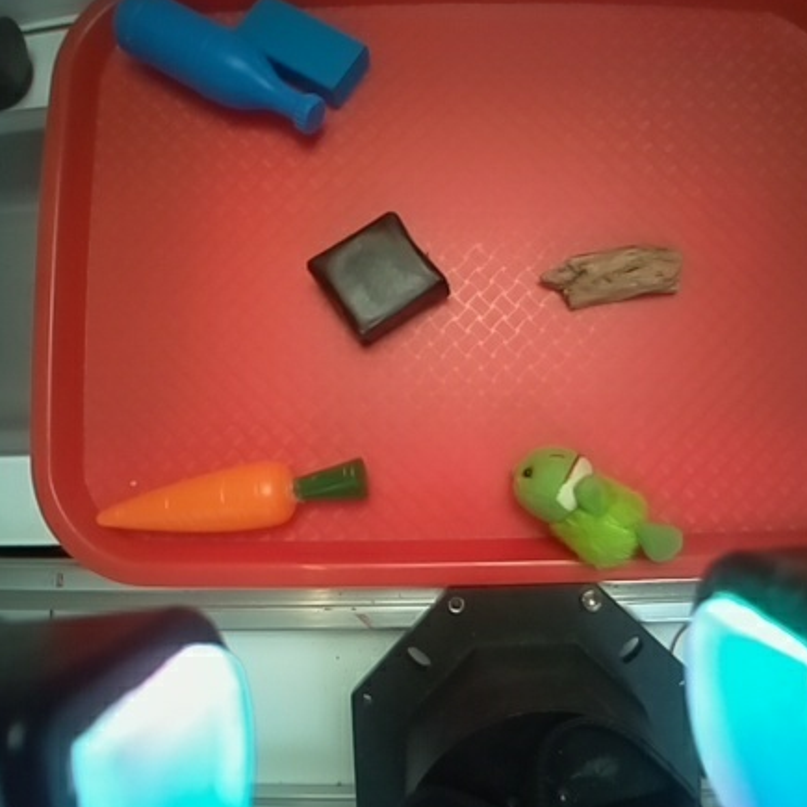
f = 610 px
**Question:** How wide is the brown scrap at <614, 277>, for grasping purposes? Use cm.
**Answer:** 2.4

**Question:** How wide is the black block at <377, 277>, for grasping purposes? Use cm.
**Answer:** 4.5

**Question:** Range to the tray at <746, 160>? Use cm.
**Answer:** 30.2

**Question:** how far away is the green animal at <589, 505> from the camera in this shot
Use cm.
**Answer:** 25.0

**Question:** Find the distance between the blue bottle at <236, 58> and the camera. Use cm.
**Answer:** 26.9

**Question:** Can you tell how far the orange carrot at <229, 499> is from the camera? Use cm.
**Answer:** 26.7

